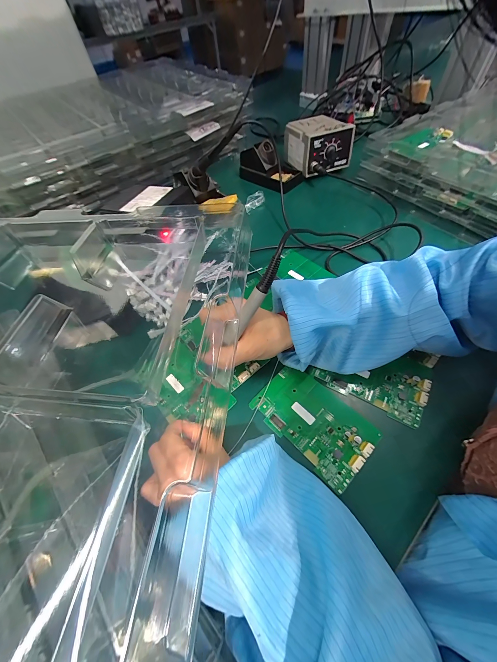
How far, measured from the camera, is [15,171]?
451 millimetres

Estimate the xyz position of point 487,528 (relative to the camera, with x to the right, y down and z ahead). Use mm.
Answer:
(153, 127, 156)

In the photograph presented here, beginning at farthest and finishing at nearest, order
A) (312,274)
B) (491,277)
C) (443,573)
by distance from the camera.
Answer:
(312,274) > (491,277) > (443,573)

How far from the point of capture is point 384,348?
271 mm

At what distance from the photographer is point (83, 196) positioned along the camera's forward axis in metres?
0.550

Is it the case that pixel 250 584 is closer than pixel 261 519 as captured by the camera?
Yes

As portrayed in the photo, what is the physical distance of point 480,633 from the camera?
0.137m

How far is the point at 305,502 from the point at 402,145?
647 millimetres

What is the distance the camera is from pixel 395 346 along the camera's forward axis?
0.263 meters

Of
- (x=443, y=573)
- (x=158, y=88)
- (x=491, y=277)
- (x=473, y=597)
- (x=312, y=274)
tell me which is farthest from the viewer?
(x=158, y=88)

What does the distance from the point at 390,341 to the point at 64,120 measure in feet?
2.597

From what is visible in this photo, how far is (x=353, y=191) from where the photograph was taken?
586 mm

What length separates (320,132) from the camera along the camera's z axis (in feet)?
1.778

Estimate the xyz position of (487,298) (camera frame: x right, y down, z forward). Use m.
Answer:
(0.239, -0.032, 0.243)

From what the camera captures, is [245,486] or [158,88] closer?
[245,486]

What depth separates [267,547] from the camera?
0.186 metres

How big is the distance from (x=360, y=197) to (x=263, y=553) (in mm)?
665

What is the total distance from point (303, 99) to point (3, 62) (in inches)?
35.01

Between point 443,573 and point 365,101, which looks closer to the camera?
point 443,573

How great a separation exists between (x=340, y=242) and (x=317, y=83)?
0.771 metres

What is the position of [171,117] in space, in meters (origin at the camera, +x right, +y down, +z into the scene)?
(-0.178, -0.495, 0.561)

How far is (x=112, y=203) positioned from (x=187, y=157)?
232 millimetres

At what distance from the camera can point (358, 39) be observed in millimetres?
830
